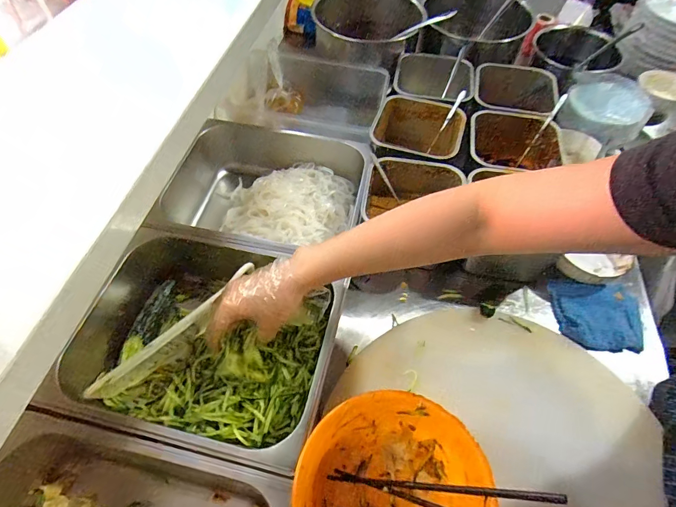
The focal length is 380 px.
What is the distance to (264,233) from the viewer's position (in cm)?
62.9

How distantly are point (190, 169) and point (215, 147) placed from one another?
6.8 cm

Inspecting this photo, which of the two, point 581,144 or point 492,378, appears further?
point 581,144

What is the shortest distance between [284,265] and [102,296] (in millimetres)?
287

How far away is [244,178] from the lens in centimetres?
75.9

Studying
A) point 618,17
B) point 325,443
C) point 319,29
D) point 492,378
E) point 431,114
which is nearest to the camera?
point 325,443

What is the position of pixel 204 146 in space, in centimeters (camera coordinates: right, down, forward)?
(-25.0, -20.1, 71.9)

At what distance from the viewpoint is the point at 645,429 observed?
19.53 inches

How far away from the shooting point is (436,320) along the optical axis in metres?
0.584

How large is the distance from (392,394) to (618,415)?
340 mm

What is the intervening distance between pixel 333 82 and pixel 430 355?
2.104 ft

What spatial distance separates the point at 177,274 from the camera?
1.962 feet

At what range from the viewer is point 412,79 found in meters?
0.936

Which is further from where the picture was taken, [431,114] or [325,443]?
[431,114]

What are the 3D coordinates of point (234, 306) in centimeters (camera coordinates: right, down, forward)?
(-11.4, 5.9, 42.0)

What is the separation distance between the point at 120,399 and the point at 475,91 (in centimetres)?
81.3

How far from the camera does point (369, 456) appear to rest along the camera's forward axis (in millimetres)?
460

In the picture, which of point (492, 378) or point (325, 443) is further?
point (492, 378)

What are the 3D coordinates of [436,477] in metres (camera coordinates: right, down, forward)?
(0.114, 0.260, 0.445)

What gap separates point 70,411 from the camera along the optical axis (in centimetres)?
42.2

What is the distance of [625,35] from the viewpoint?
0.878 metres

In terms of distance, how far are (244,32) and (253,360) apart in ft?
3.061

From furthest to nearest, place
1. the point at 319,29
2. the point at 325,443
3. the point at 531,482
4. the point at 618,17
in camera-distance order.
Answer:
the point at 618,17, the point at 319,29, the point at 531,482, the point at 325,443
